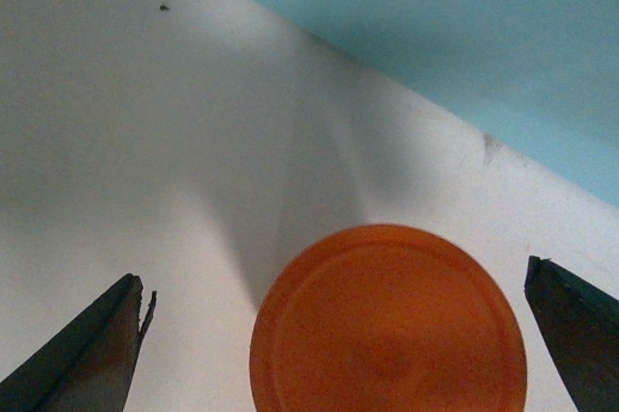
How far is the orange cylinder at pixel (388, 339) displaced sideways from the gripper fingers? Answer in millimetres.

right by 12

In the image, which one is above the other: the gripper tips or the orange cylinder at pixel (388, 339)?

the gripper tips

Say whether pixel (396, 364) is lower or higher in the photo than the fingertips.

lower

